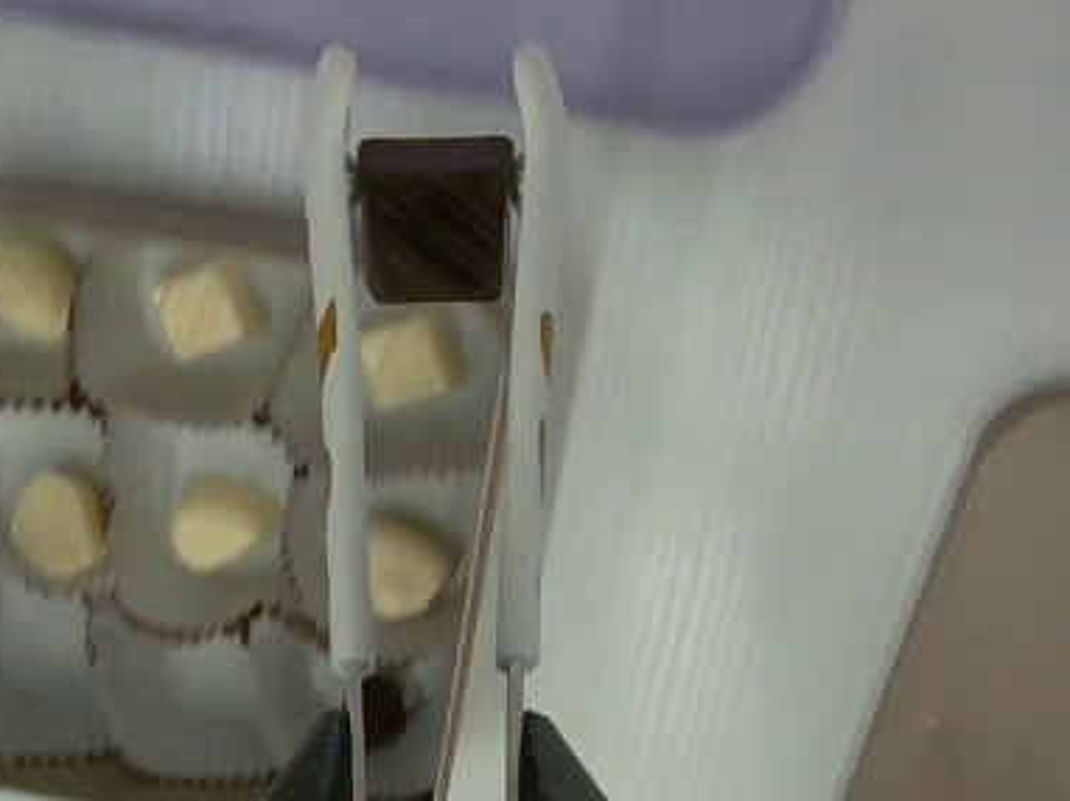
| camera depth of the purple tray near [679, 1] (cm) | 28.8 |
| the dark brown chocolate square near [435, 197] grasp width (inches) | 0.9 |
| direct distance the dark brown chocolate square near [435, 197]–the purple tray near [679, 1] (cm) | 16.8 |
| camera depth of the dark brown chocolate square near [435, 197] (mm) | 164 |
